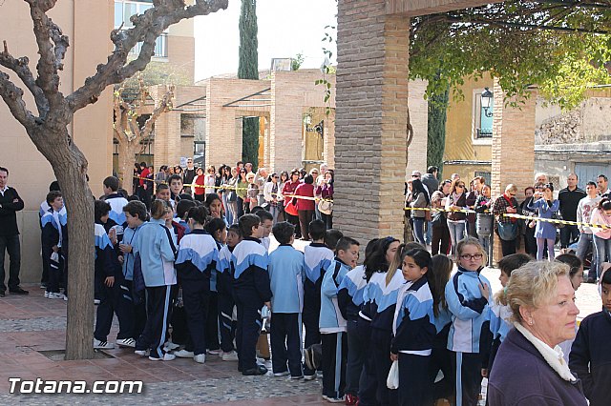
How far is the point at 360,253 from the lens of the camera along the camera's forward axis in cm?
1192

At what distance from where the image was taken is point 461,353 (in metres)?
7.22

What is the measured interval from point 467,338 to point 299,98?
27.9 metres

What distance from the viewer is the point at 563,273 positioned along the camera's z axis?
3621 millimetres

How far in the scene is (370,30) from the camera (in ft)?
38.7

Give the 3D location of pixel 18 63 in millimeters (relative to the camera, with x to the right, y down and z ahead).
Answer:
(-2950, -1438, 9609)

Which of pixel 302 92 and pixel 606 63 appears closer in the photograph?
pixel 606 63

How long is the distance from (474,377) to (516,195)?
43.1 feet

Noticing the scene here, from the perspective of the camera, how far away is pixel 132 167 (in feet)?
109

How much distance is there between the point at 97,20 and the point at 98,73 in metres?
7.31

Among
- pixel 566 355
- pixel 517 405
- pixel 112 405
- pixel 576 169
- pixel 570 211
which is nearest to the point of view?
pixel 517 405

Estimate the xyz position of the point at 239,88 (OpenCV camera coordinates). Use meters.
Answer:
(-2.66, -4.61, 37.47)

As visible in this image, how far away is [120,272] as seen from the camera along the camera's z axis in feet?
36.2

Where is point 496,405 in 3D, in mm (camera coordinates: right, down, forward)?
(704, 746, 3438)

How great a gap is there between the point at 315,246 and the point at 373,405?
2026 mm

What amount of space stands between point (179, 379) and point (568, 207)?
1094 cm

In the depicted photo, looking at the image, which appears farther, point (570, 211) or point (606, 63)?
point (570, 211)

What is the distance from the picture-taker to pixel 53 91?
943 cm

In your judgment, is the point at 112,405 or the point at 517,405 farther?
the point at 112,405

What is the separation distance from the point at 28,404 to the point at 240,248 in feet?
8.50

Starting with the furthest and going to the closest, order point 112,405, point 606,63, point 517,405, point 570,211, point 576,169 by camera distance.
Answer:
point 576,169 > point 570,211 > point 606,63 > point 112,405 > point 517,405

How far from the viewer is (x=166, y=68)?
68.2m

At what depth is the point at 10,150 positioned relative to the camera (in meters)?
15.9
